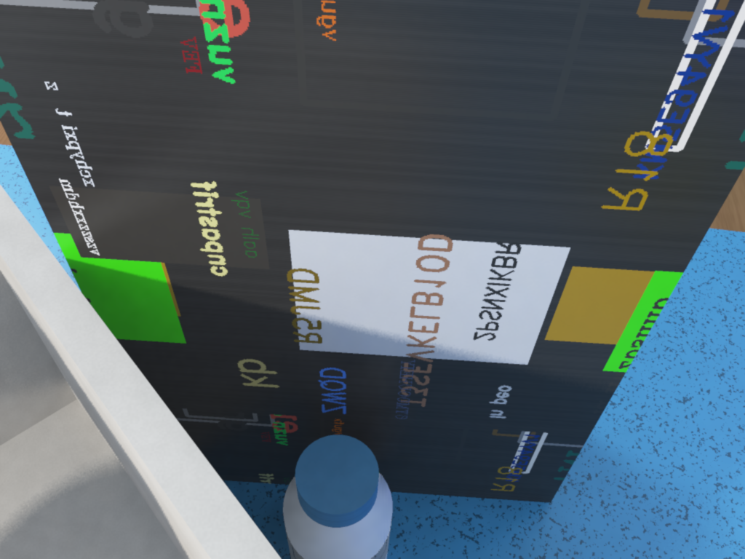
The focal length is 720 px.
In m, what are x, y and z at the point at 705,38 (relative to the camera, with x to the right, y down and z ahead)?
(0.072, -0.052, 0.154)

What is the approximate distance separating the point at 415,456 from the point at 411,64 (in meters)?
0.204

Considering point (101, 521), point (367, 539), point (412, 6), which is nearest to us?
point (412, 6)

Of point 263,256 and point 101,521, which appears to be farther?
point 101,521

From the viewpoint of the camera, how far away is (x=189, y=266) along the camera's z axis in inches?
8.88

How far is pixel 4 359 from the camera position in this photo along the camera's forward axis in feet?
1.077

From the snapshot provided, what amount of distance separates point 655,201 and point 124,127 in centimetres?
14.1

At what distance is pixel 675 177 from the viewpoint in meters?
0.185

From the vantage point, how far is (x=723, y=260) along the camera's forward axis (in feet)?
1.504

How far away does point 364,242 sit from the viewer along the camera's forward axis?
212 mm

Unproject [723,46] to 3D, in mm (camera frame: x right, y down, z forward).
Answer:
(76, -50, 155)

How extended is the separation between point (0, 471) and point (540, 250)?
0.963 ft

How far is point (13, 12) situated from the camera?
159 millimetres

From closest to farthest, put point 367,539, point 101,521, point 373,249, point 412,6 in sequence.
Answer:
point 412,6 → point 373,249 → point 367,539 → point 101,521

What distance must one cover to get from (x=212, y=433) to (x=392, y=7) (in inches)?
8.66

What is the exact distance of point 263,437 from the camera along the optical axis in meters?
0.317

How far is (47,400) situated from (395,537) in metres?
0.189

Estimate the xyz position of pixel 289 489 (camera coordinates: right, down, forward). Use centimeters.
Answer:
(-3.3, 8.2, 28.0)

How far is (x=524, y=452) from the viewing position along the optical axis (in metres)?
0.313

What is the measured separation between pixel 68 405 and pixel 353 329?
0.208 meters

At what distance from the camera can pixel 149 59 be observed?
16.7 centimetres

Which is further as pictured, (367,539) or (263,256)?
(367,539)

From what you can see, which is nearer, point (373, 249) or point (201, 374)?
point (373, 249)
